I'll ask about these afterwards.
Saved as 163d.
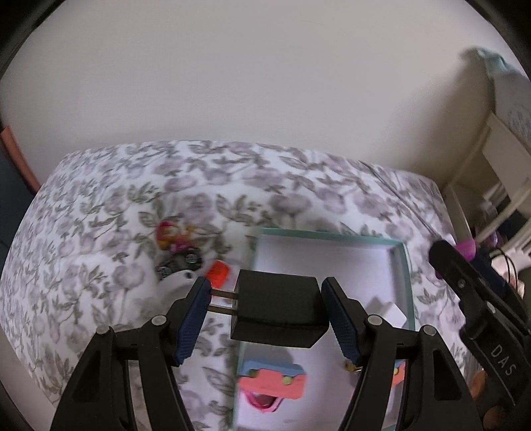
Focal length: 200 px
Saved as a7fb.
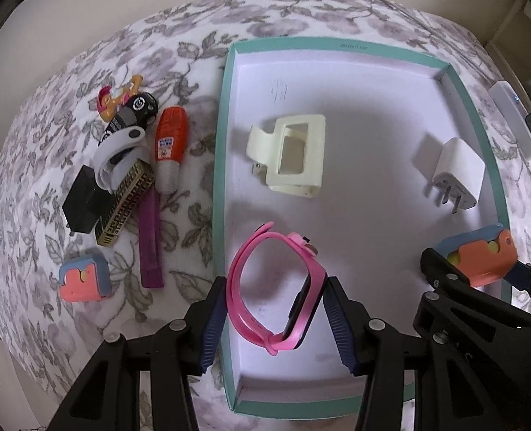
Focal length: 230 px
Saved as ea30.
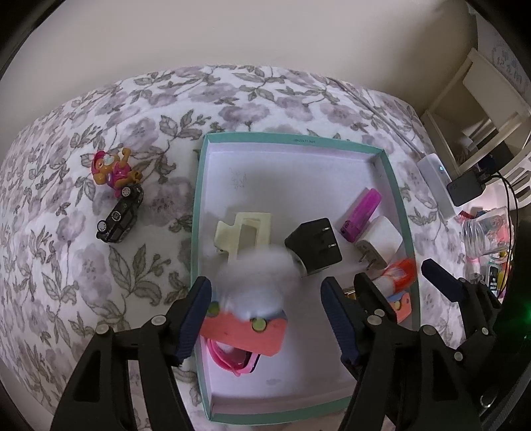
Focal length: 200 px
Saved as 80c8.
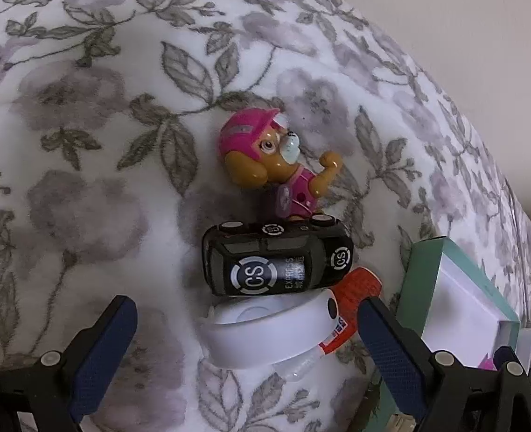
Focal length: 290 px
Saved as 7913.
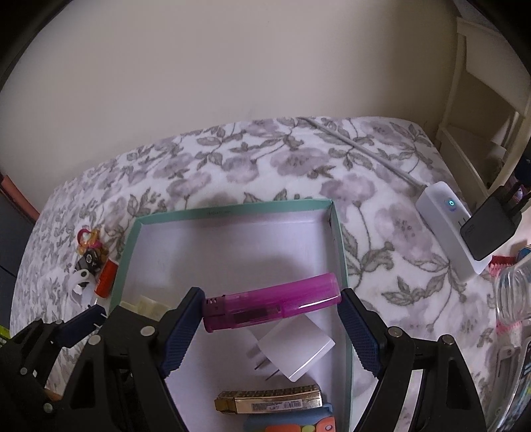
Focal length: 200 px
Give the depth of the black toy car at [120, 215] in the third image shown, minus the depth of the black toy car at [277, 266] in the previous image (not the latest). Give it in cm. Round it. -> 5 centimetres.
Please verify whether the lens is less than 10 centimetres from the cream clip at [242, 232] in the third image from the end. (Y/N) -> N.
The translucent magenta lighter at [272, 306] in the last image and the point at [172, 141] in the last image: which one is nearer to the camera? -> The translucent magenta lighter at [272, 306] in the last image.
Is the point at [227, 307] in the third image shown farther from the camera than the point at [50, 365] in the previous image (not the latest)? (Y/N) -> Y.
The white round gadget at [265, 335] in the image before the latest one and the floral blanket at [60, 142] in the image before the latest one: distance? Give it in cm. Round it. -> About 14 centimetres.
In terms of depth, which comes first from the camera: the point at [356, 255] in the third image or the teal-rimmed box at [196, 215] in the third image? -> The teal-rimmed box at [196, 215] in the third image.
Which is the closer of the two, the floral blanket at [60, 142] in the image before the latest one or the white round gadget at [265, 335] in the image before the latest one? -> The white round gadget.
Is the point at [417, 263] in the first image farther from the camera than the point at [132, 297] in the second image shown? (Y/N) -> Y.
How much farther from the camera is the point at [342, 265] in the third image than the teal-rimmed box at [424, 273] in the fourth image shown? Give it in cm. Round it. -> 3 centimetres.
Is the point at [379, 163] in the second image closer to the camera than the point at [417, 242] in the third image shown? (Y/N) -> Y.
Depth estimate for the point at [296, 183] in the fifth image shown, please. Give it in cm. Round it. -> About 24 centimetres.
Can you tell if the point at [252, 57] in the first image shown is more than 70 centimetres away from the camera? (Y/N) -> N.
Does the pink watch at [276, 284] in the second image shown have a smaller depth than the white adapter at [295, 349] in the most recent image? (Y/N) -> N.
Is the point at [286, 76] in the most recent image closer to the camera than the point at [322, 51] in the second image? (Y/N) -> N.
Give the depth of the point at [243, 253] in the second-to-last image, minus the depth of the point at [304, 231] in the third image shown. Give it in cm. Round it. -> -4 centimetres.
